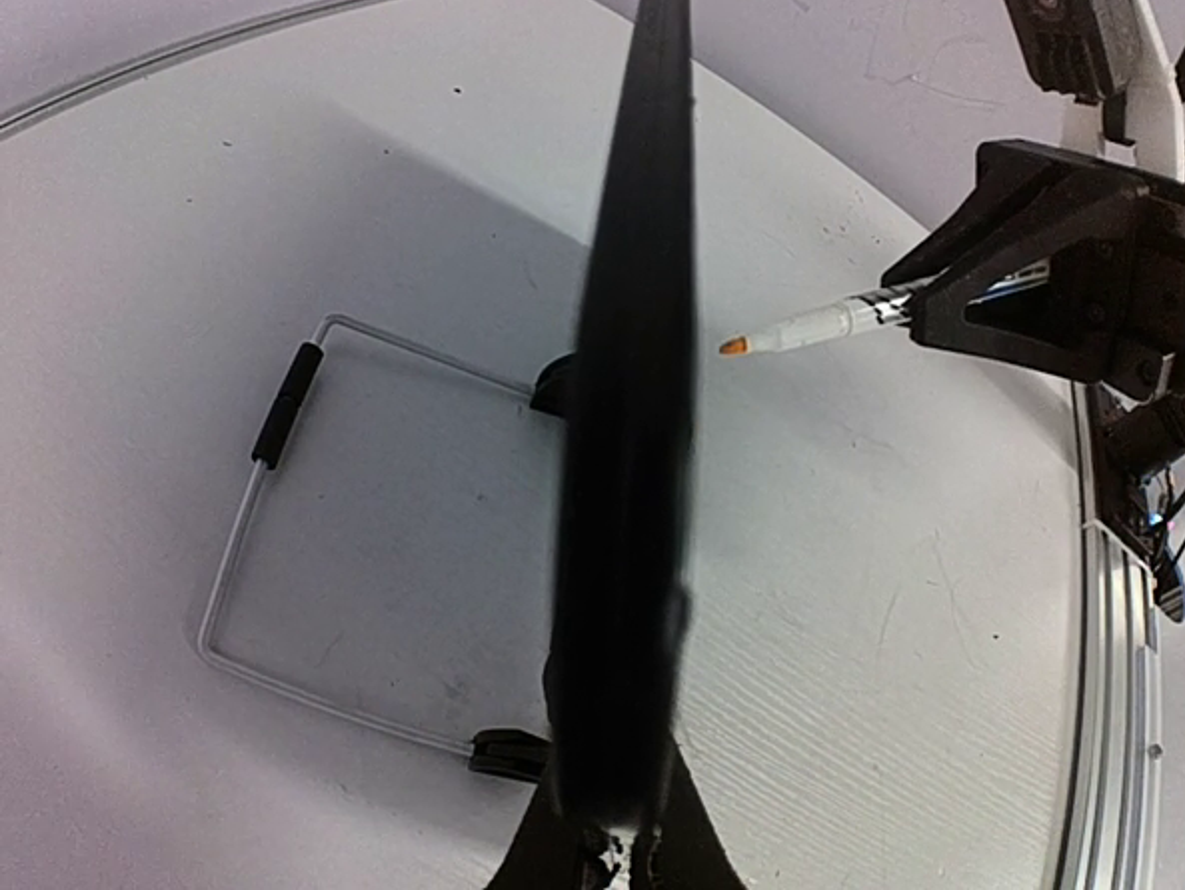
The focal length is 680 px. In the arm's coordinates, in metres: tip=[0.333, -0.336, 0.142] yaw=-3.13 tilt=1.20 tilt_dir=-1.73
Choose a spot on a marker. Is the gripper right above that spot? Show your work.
Marker: at (854, 315)
Where the gripper would land: (459, 812)
Gap right in the picture ≈ 0.056 m
Gap up in the picture ≈ 0.101 m
Picture right, in the arm's axes = (cos(yaw), sin(yaw)) = (cos(-3.13), sin(-3.13)) = (-1.000, -0.012)
Picture up, in the arm's axes = (-sin(yaw), cos(yaw)) = (0.012, -1.000)
Move = gap right · picture right + gap up · picture up = 0.056 · (-1.000, -0.012) + 0.101 · (0.012, -1.000) = (-0.055, -0.102) m
Target = tip + move = (0.333, -0.336) + (-0.055, -0.102) = (0.278, -0.438) m
Distance to move = √((-0.055)² + (-0.102)²) = 0.116 m
Lined up (within 0.02 m)? 0.116 ≥ 0.02, so no
